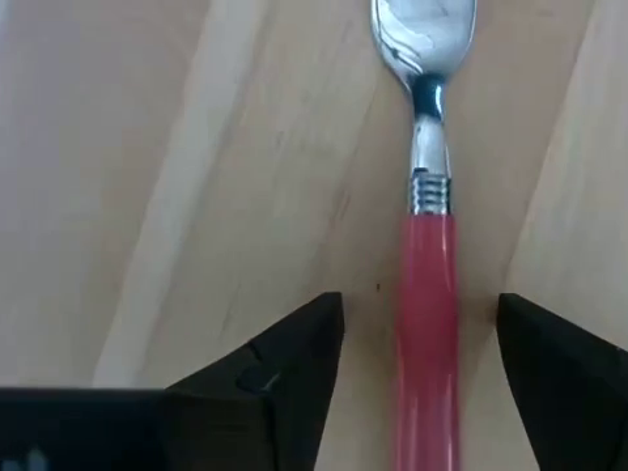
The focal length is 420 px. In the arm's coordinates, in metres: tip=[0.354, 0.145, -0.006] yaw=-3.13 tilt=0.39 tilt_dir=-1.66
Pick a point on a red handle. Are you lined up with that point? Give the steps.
Red handle: at (427, 321)
Spot straight below the gripper: (415, 313)
Gap right in the image ≈ 0.002 m
Gap up in the image ≈ -0.002 m
Image right, in the arm's axes = (cos(yaw), sin(yaw)) = (cos(-3.13), sin(-3.13)) = (-1.000, -0.012)
Image up, in the arm's axes = (-sin(yaw), cos(yaw)) = (0.012, -1.000)
Move = gap right × image right + gap up × image up = 0.002 × (-1.000, -0.012) + (-0.002) × (0.012, -1.000) = (-0.002, 0.002) m
Goal = tip + move = (0.354, 0.145) + (-0.002, 0.002) = (0.352, 0.147) m
Distance to move = √((-0.002)² + 0.002²) = 0.003 m
Lined up (within 0.02 m)? 0.003 < 0.02, so yes
